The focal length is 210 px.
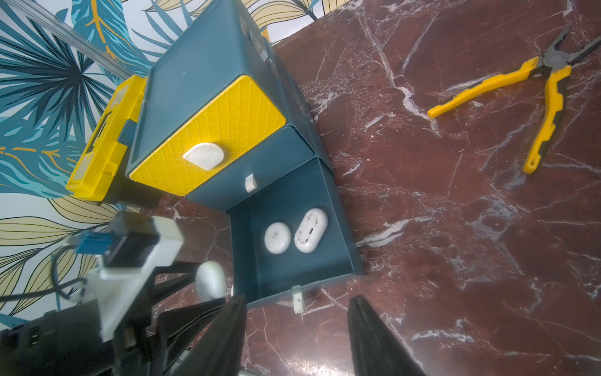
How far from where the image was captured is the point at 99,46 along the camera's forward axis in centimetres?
69.2

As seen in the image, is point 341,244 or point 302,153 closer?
point 302,153

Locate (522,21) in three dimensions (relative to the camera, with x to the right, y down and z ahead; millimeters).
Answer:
(318, -212, 294)

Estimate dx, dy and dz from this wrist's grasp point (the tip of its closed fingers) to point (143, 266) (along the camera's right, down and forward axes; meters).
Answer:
(-0.121, 0.010, 0.073)

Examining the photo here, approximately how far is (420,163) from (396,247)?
116mm

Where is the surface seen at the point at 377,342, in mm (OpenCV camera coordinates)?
(26, 46, 66)

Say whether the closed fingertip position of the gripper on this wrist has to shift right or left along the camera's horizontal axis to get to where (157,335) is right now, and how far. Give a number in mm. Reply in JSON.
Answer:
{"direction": "left", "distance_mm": 122}

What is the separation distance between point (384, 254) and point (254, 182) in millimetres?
198

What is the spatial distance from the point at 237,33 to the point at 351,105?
0.779 ft

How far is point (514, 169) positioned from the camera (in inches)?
9.63

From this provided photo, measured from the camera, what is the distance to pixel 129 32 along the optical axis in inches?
25.43

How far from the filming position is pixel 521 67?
261 millimetres

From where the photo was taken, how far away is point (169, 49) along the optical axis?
33.2 cm

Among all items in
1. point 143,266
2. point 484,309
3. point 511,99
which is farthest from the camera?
point 511,99

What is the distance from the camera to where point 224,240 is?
0.451m

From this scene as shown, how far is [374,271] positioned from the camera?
28.3 centimetres

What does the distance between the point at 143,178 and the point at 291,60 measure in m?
0.445

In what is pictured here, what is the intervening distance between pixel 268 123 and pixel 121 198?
21.81 inches

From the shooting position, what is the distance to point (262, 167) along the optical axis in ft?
0.958

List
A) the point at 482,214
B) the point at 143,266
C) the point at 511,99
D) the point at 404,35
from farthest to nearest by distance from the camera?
the point at 404,35
the point at 511,99
the point at 482,214
the point at 143,266

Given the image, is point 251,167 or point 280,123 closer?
point 280,123

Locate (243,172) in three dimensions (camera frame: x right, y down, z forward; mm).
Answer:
(-71, -16, 291)

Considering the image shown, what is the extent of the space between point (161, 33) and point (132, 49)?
0.141m

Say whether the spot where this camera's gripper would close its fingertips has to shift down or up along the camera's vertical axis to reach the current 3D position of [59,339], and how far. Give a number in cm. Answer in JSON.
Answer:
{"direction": "down", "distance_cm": 5.9}

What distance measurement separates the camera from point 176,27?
24.63 inches

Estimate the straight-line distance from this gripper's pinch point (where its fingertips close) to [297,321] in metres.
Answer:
0.258

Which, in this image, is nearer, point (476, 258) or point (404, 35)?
point (476, 258)
